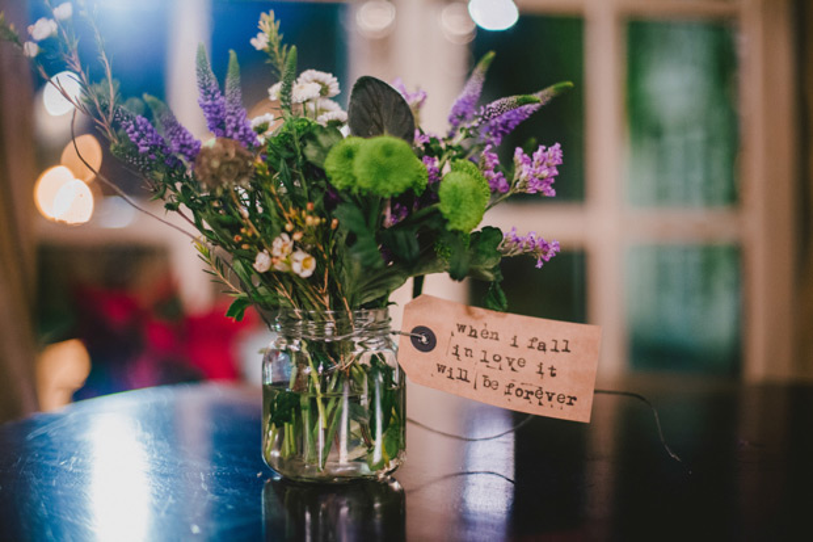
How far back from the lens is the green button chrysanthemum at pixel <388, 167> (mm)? Depth: 563 mm.
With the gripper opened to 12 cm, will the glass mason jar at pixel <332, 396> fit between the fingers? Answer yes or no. Yes.
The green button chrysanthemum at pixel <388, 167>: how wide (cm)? I'd put it at 4.1 cm.
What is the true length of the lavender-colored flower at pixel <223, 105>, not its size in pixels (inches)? around 2.6 in
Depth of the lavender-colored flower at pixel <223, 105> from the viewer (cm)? 61.2 cm.
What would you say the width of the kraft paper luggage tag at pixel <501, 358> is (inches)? Looks like 2.2 in.
